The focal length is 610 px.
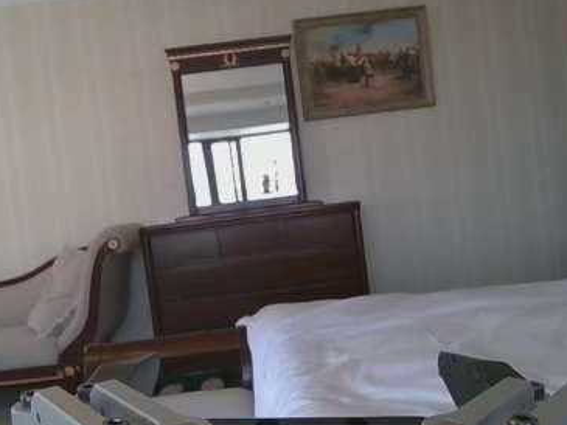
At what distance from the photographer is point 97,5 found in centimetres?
360.7

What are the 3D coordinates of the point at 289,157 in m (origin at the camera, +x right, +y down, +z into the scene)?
(0.037, -0.328, 3.658)

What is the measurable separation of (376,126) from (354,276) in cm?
101.1

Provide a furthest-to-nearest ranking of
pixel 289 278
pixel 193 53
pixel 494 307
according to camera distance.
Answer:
1. pixel 193 53
2. pixel 289 278
3. pixel 494 307

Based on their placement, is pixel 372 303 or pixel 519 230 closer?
pixel 372 303

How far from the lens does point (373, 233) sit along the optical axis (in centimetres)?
373.3

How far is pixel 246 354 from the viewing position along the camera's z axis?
1640 mm

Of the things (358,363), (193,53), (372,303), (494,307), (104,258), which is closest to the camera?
(358,363)

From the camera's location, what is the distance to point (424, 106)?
374.9cm

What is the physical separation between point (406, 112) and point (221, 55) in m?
1.158

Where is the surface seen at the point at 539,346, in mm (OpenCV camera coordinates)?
(444, 233, 1069)

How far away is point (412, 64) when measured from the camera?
12.258 feet

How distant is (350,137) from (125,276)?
1.552 meters

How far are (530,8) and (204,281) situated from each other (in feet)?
8.457

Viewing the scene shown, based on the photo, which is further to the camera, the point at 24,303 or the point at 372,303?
the point at 24,303

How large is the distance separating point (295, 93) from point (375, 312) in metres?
2.403

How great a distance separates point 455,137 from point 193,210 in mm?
1647

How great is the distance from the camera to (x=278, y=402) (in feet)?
3.535

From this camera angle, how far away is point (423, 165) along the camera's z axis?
3756mm

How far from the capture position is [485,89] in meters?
3.780

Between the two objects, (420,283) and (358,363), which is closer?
(358,363)

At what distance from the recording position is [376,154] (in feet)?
12.250

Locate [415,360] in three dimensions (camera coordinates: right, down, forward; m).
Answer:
(0.228, 0.256, 1.061)
